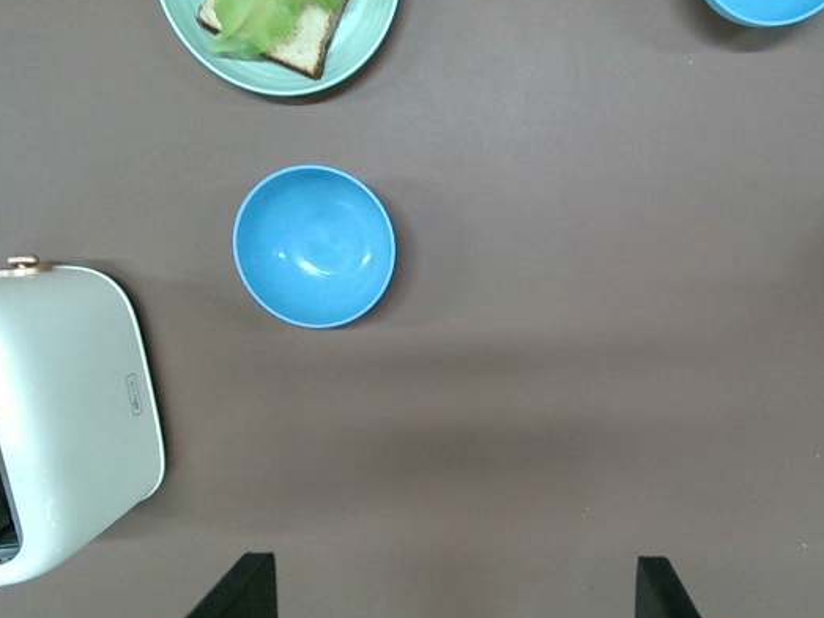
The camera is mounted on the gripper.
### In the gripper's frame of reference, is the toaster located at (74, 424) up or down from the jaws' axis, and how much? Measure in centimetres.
3.0 centimetres down

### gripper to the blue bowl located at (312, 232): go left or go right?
left

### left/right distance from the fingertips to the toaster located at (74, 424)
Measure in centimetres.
31.3 centimetres to the left

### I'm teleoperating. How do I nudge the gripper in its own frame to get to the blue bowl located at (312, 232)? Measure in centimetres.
15.6 centimetres to the left, 12.2 centimetres up, 39.3 centimetres forward

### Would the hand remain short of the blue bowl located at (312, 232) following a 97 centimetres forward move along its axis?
no

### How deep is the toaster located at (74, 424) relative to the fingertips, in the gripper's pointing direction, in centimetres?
29.6 centimetres

